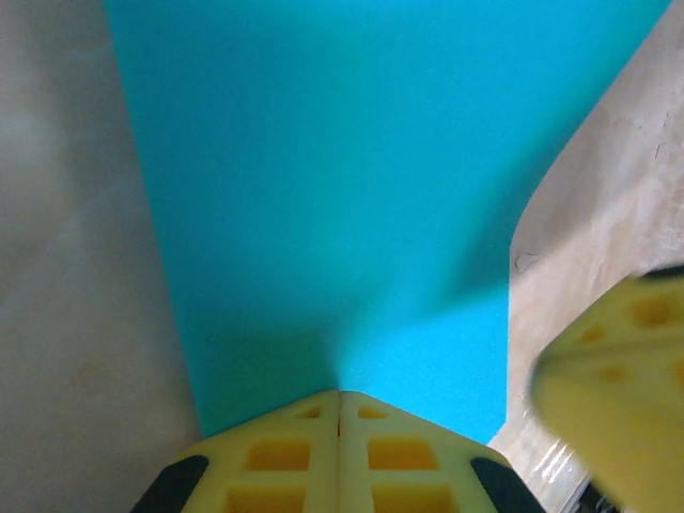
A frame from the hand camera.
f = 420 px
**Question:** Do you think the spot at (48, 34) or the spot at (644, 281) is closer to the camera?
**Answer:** spot at (48, 34)

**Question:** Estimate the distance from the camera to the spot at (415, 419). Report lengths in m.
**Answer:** 0.077

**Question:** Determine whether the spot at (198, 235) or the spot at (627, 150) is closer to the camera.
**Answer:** spot at (198, 235)

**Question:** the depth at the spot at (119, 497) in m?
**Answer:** 0.067

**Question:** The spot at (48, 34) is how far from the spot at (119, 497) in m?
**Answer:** 0.066

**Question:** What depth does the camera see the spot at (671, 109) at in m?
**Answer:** 0.187

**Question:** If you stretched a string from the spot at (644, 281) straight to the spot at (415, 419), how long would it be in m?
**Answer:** 0.067

